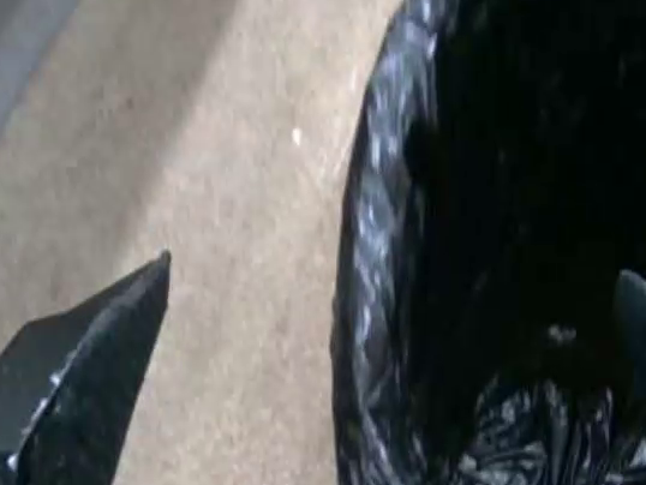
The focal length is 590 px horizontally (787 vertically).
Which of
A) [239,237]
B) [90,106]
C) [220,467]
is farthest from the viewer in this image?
[90,106]

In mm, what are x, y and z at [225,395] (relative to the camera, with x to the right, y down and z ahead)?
(-65, 77, 392)

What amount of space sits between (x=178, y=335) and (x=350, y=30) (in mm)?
240

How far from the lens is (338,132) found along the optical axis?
0.467m

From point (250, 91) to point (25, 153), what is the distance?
18.3 centimetres

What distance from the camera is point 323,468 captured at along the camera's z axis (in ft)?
1.217

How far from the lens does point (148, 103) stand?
49.3 cm

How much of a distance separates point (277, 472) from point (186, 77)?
0.864ft

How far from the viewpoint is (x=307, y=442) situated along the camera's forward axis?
37.8 centimetres

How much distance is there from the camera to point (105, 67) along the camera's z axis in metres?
0.510

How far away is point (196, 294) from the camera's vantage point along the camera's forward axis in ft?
1.388

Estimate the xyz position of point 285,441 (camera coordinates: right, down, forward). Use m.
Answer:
(-0.024, 0.097, 0.379)

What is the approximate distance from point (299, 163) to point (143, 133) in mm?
130

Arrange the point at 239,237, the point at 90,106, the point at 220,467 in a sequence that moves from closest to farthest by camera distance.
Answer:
1. the point at 220,467
2. the point at 239,237
3. the point at 90,106

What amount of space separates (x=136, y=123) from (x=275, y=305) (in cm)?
17.4

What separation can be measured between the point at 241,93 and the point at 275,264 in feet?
0.410

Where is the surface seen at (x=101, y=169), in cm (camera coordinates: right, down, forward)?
(-17.4, -4.2, 47.2)

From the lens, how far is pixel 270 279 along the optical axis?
42.3 cm

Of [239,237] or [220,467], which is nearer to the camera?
[220,467]

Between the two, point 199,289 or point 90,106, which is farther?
point 90,106

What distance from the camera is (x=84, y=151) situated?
0.479m

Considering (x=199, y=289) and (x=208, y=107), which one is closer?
(x=199, y=289)

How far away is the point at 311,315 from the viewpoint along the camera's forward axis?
41.0 centimetres
